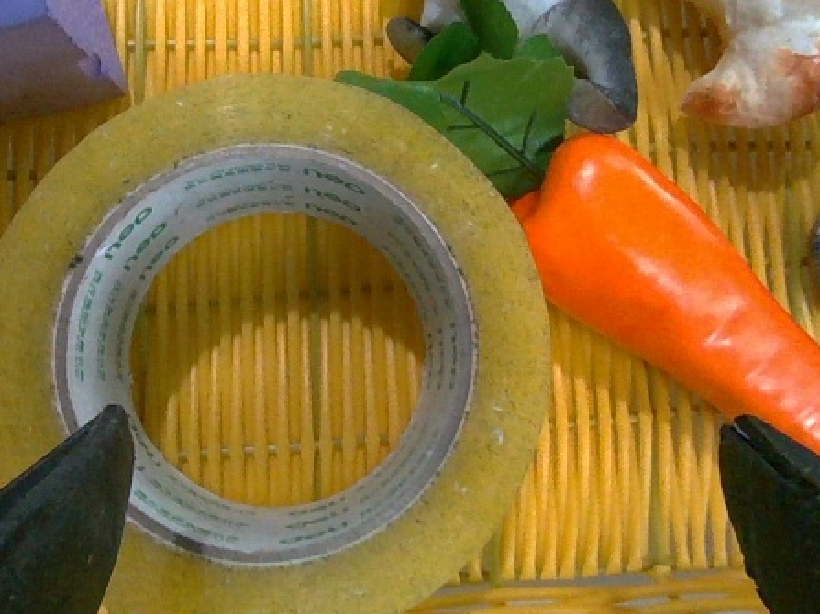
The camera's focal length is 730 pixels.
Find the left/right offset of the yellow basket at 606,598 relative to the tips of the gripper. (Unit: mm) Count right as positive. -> +53
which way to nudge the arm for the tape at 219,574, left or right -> left
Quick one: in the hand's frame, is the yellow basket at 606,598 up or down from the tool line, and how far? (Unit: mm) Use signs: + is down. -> +85
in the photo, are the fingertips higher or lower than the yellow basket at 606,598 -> higher
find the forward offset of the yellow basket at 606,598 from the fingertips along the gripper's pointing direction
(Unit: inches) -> 1.5
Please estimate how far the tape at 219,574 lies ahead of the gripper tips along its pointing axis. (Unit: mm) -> 10
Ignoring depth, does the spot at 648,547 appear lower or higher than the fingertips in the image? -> lower
